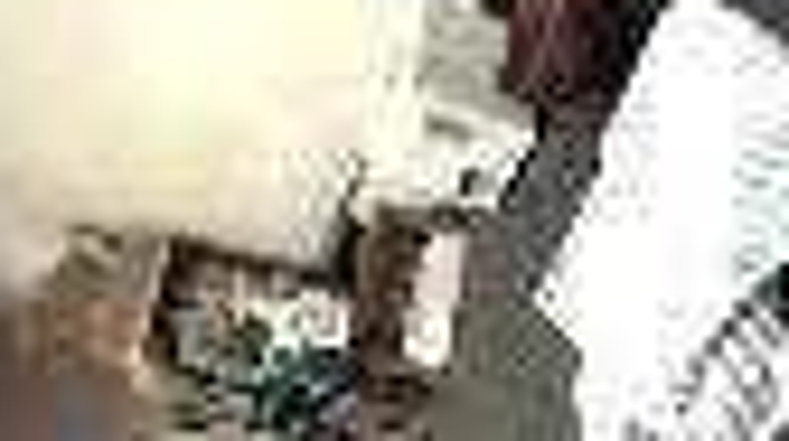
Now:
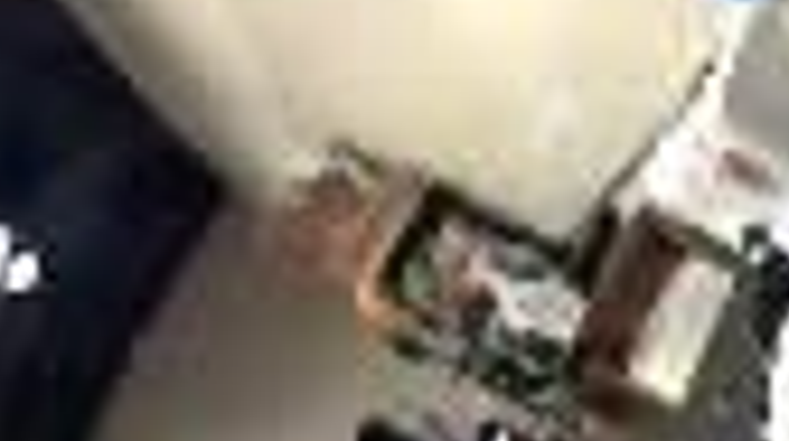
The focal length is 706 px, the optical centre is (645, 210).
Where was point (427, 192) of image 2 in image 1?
[170, 247]
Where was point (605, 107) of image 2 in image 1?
[317, 115]
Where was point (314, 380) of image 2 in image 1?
out of view
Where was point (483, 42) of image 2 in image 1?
[190, 79]
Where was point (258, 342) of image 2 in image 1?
out of view
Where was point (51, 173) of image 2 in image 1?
out of view
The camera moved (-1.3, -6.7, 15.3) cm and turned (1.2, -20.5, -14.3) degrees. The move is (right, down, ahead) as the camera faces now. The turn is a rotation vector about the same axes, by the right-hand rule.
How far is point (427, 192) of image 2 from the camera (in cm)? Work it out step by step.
Same point in image 1: (170, 247)
Lens distortion: too large to triangulate
Depth by eye ≈ 245.4 cm
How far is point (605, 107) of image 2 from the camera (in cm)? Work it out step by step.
Same point in image 1: (317, 115)
Lens distortion: too large to triangulate
Depth by eye ≈ 153.4 cm
